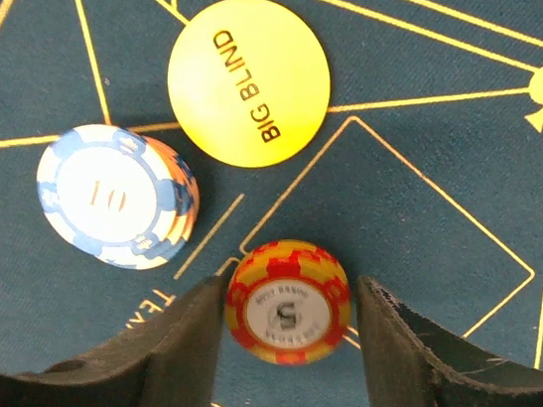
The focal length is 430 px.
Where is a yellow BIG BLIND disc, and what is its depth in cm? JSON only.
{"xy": [247, 80], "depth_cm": 12.7}
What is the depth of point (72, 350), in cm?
16.7
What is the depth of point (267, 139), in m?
0.133
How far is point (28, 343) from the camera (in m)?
0.166
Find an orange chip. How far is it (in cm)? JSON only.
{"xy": [289, 302], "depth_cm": 13.7}
